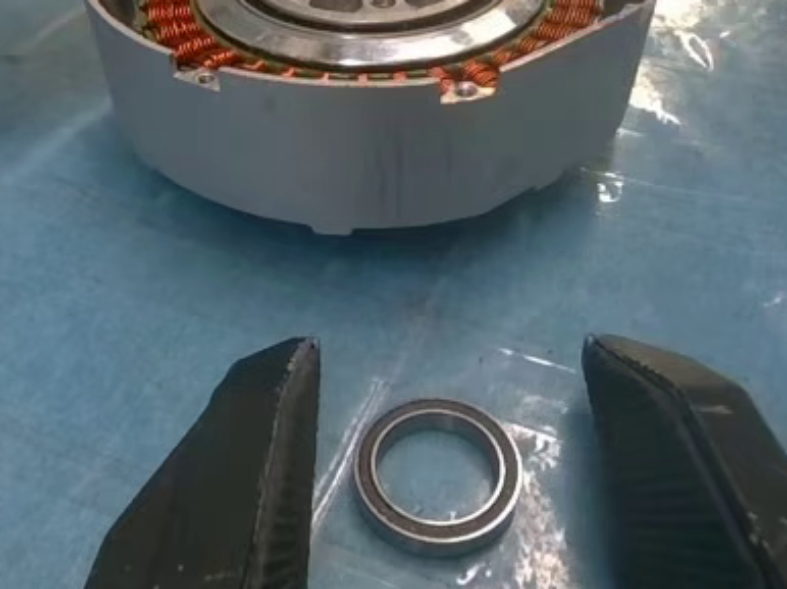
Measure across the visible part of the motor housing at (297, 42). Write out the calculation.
Real size ≈ 8.1 cm
Opposite edges: (105, 63), (653, 5)
Apparent size = √((653 - 105)² + (63 - 5)²) = 551 px
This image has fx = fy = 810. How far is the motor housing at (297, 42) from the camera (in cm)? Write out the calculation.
Distance from the camera = focal length · real size / apparent size = 810 · 8.1 / 551 = 11.9 cm
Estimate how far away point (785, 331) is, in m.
0.12
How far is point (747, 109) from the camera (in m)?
0.16
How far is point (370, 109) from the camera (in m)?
0.10
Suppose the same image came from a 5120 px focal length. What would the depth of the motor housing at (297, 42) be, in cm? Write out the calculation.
Distance from the camera = focal length · real size / apparent size = 5120 · 8.1 / 551 = 75.3 cm
